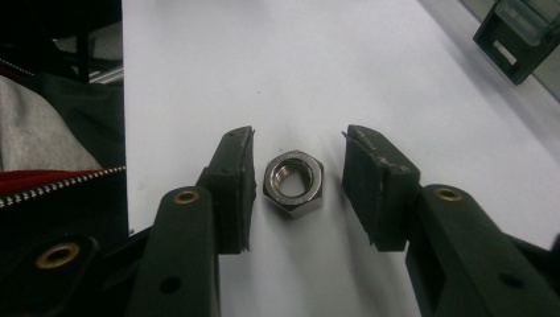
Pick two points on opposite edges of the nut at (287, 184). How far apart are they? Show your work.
Physical size ≈ 2.0 cm
Edges: (264, 184), (322, 184)
Apparent size = 322 − 264 = 58 px
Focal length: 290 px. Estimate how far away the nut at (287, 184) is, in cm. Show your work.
Distance = focal length × physical size / apparent size = 290 × 2.0 / 58 = 10.0 cm
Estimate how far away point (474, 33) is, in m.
0.128
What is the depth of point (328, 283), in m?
0.095
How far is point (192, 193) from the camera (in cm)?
7.2
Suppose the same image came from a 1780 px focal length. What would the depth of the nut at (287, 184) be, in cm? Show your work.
Distance = focal length × physical size / apparent size = 1780 × 2.0 / 58 = 61.4 cm
